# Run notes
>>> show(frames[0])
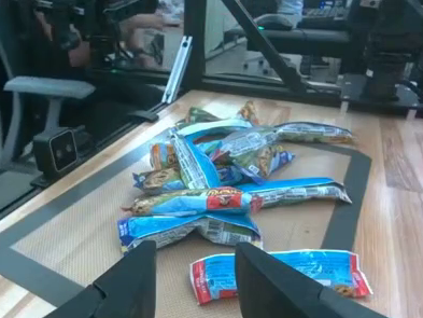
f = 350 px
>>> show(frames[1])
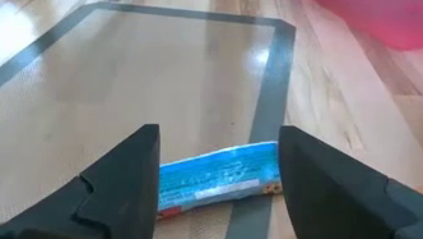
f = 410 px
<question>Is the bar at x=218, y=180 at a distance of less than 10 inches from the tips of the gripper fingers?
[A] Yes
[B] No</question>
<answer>[A] Yes</answer>
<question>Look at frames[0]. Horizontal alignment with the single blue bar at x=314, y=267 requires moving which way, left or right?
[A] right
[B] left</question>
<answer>[A] right</answer>
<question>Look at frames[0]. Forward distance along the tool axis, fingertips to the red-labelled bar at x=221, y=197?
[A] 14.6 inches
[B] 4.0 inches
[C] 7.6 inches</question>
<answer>[C] 7.6 inches</answer>
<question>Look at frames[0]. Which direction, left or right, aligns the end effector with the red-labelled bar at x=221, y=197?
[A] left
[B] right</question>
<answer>[B] right</answer>
